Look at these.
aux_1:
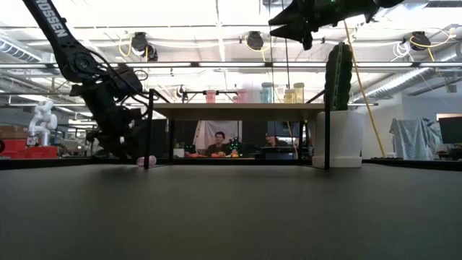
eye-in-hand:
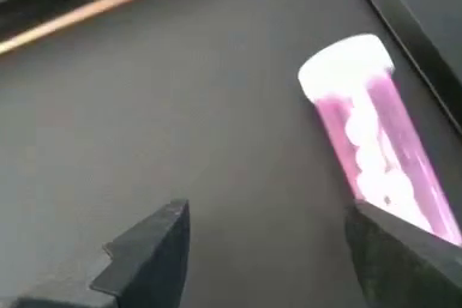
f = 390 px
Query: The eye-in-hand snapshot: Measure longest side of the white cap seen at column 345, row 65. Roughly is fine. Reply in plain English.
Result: Physically, the white cap seen at column 345, row 65 is about 0.03 m in length.
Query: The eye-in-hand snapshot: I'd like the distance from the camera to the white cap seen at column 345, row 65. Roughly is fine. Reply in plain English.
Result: The white cap seen at column 345, row 65 appears at a camera distance of 0.12 m.
